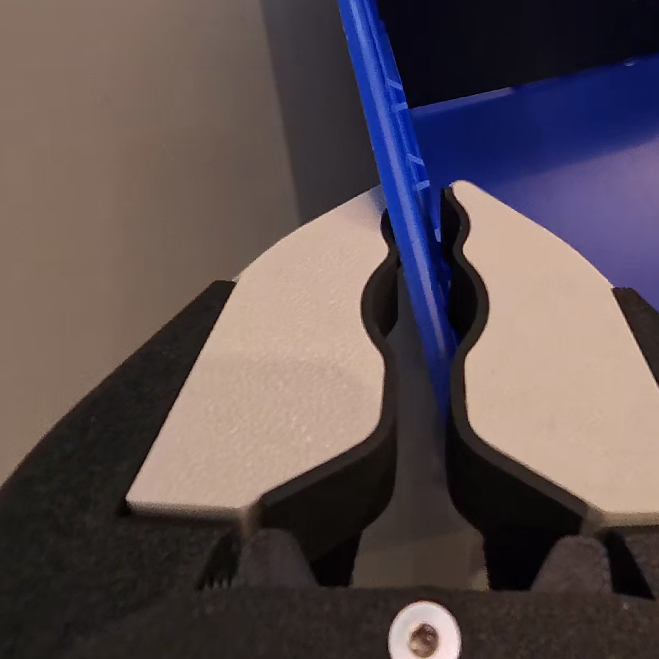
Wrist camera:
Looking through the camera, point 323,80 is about 23.9 cm away.
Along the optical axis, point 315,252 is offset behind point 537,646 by 5.1 cm.
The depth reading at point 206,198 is 23.6 cm.
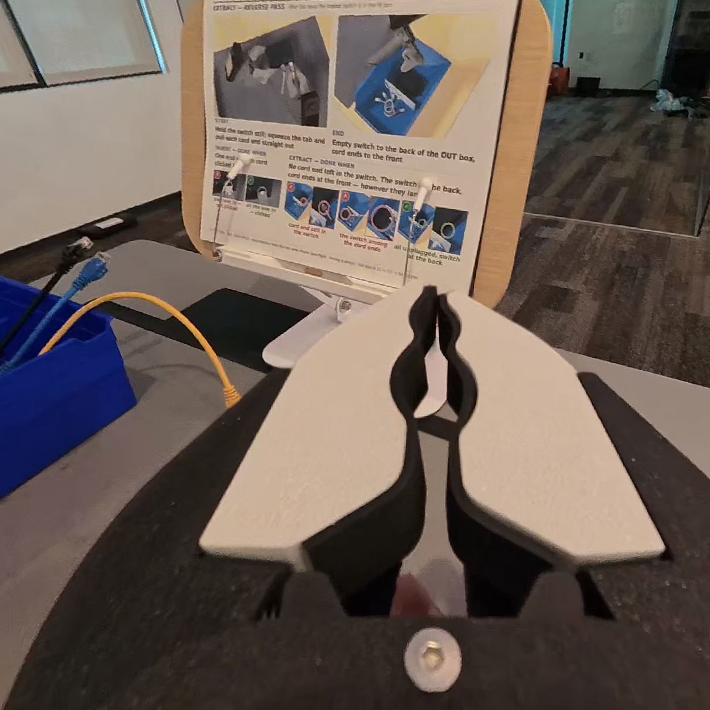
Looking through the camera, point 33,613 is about 36.5 cm away.
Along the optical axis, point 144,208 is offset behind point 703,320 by 174.6 cm.
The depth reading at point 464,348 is 9.8 cm.
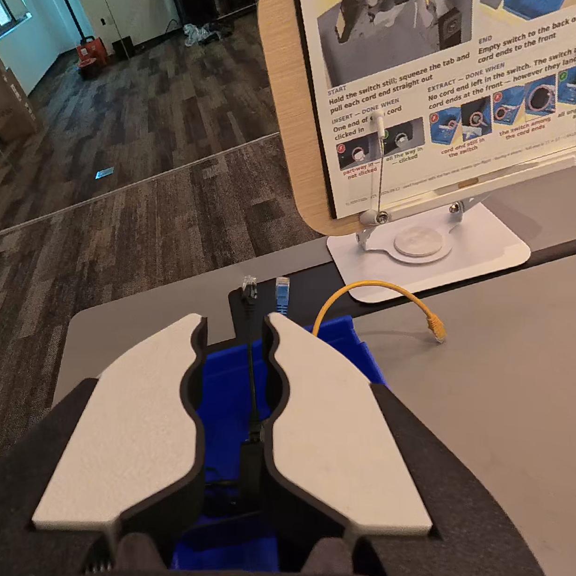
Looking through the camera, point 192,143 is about 306.8 cm away.
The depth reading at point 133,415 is 7.6 cm.
